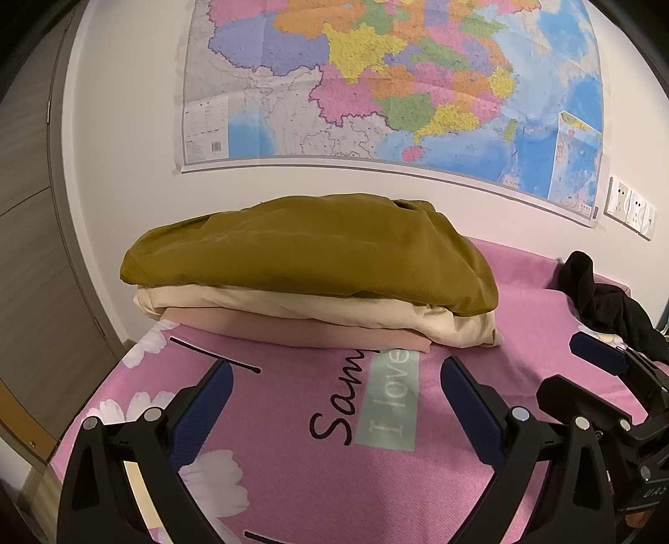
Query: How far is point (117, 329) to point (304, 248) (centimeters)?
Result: That's roughly 133.2 cm.
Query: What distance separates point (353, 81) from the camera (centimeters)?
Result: Close to 32.4 cm.
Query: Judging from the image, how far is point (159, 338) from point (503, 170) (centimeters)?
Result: 56.8 cm or so.
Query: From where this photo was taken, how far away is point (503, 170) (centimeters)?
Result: Depth: 34.5 cm.
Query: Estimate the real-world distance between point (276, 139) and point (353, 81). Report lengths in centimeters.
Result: 17.6 cm or so.
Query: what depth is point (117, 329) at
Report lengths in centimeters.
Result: That's 95.3 cm.
